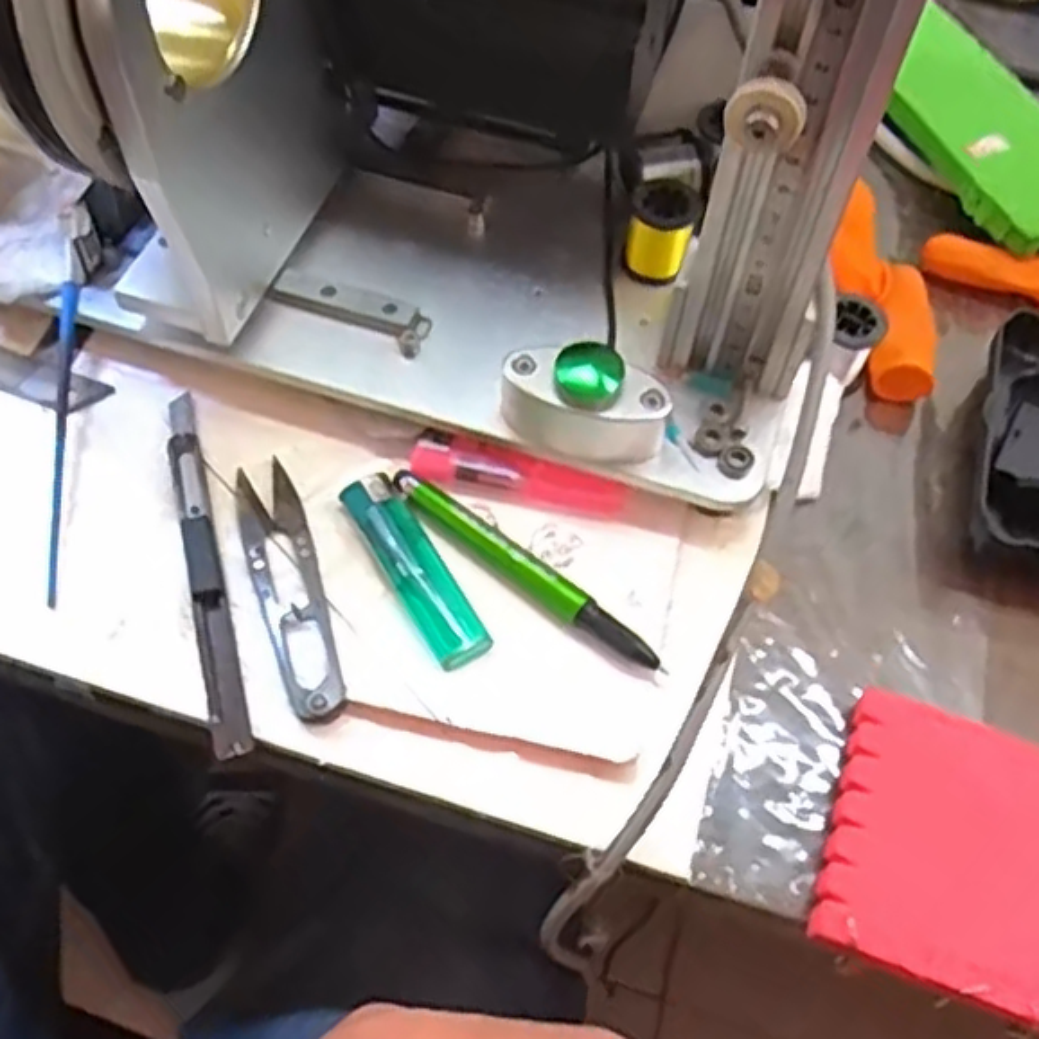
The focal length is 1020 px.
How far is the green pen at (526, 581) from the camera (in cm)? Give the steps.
Edge pixels: (393, 476), (661, 670)
True size parallel to the image plane ≈ 11.3 cm
Apparent size = sqrt((661 - 393)^2 + (670 - 476)^2) = 331 px
Distance = focal length * true size / apparent size = 1020 * 11.3 / 331 = 34.8 cm
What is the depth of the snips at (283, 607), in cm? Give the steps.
Edge pixels: (242, 468), (314, 724)
True size parallel to the image plane ≈ 9.0 cm
Apparent size = sqrt((314 - 242)^2 + (724 - 468)^2) = 266 px
Distance = focal length * true size / apparent size = 1020 * 9.0 / 266 = 34.5 cm
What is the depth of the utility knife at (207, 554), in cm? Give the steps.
Edge pixels: (172, 401), (235, 759)
True size parallel to the image plane ≈ 12.5 cm
Apparent size = sqrt((235 - 172)^2 + (759 - 401)^2) = 364 px
Distance = focal length * true size / apparent size = 1020 * 12.5 / 364 = 35.0 cm
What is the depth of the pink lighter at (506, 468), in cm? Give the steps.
Edge pixels: (412, 450), (627, 499)
True size parallel to the image plane ≈ 8.0 cm
Apparent size = sqrt((627 - 412)^2 + (499 - 450)^2) = 221 px
Distance = focal length * true size / apparent size = 1020 * 8.0 / 221 = 36.9 cm
